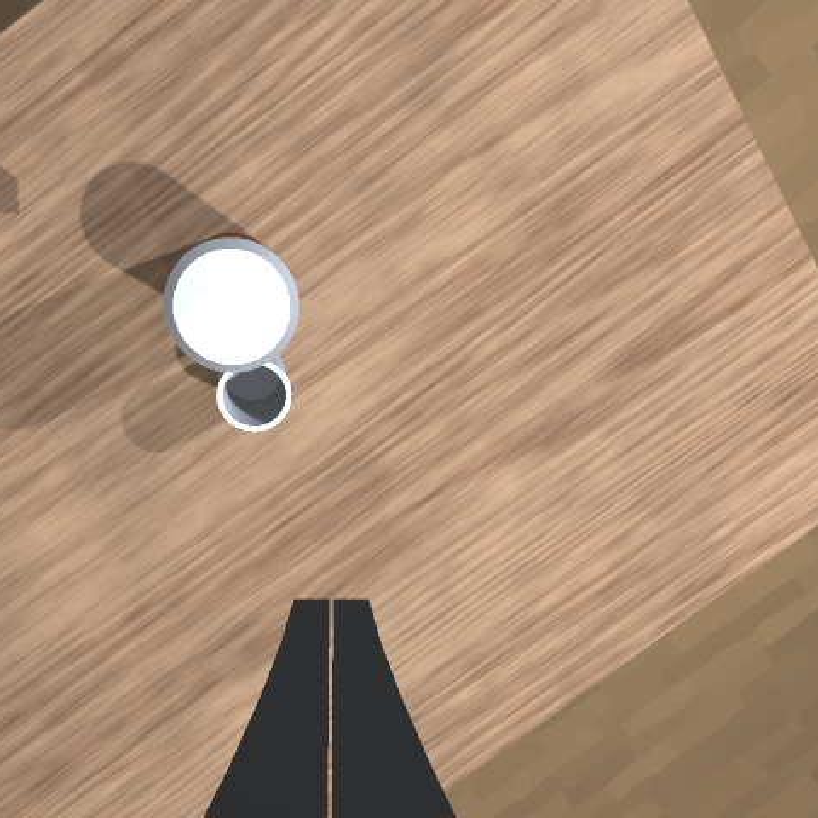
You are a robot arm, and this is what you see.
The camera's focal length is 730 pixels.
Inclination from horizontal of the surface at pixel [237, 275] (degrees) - 0°
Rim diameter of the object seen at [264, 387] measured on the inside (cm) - 3.2 centimetres
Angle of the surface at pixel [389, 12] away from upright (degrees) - 90°
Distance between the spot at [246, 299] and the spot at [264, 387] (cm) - 14.1 centimetres
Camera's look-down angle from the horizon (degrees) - 70°
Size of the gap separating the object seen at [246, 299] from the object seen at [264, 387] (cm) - 0.7 centimetres
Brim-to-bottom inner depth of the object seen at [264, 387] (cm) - 5.5 centimetres
